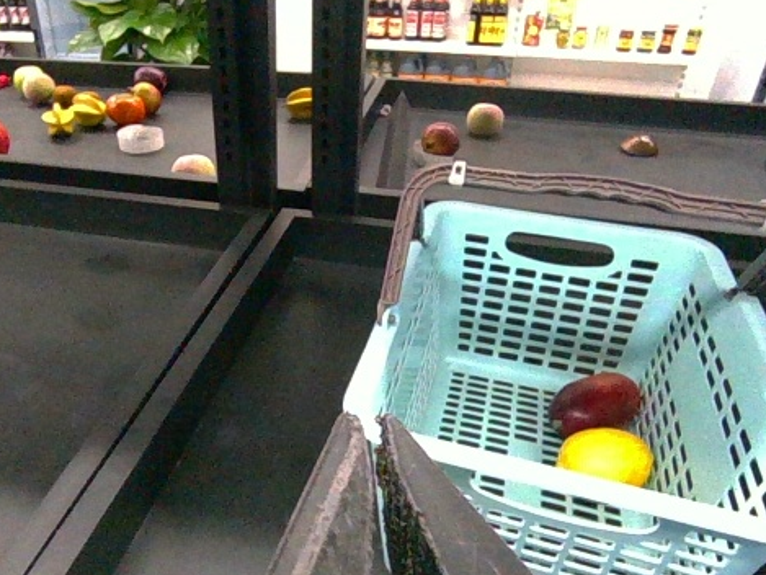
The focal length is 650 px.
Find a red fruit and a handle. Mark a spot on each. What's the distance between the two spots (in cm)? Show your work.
Red fruit: pixel (601, 401), depth: about 62.5 cm
Handle: pixel (761, 218), depth: about 43.3 cm
Gap across the image: about 15.4 cm
Depth gap = 62.5 - 43.3 = 19.2 cm
Distance = sqrt(gap across the image^2 + depth gap^2) = sqrt(15.4^2 + 19.2^2) = 24.6 cm
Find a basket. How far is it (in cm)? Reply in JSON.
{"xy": [495, 320], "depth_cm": 72.7}
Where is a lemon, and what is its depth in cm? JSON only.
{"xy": [613, 454], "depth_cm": 56.6}
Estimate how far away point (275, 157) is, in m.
0.987
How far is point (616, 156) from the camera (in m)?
1.391
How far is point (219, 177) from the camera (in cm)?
97.9
